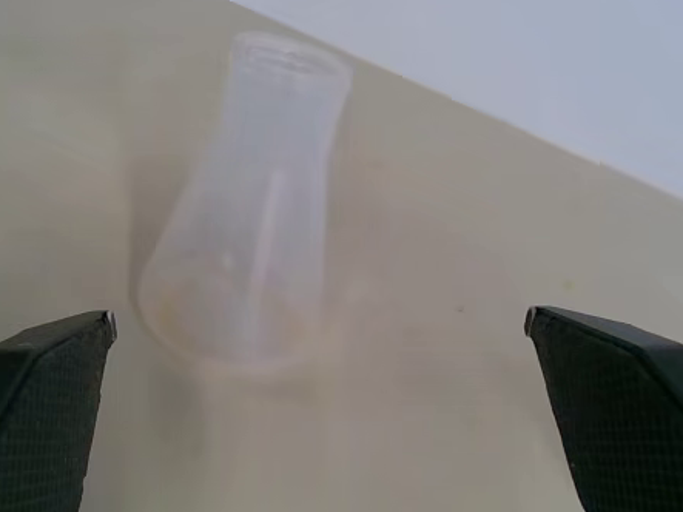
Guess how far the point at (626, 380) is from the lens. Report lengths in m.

0.076

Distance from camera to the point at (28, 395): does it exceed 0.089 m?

No.

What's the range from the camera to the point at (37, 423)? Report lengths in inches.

2.6

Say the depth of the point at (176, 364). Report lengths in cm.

25.3

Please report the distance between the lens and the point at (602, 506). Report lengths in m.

0.080

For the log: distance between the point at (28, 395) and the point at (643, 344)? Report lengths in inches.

2.9

